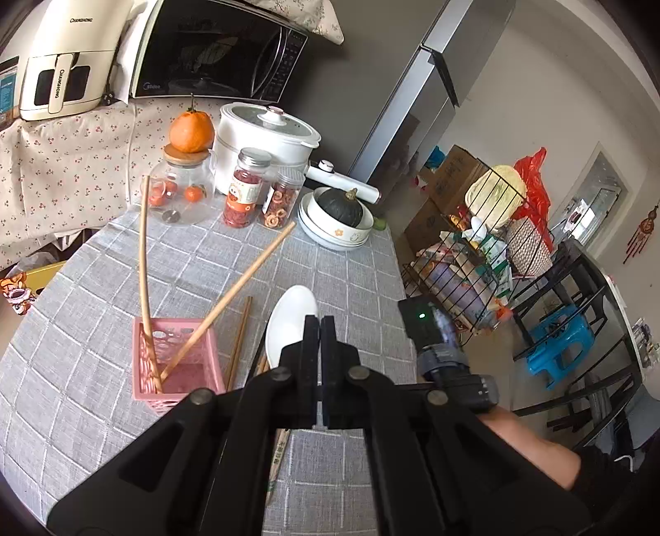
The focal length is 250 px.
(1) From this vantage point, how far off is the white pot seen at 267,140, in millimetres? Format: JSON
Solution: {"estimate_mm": 424}
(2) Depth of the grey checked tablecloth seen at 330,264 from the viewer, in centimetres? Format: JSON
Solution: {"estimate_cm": 50.8}
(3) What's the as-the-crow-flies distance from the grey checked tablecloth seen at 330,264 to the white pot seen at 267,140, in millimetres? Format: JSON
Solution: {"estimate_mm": 270}
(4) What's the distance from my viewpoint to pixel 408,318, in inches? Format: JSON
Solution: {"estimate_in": 8.0}
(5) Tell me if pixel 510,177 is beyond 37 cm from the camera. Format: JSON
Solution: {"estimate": true}
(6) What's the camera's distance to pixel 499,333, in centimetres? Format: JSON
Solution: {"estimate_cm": 114.4}
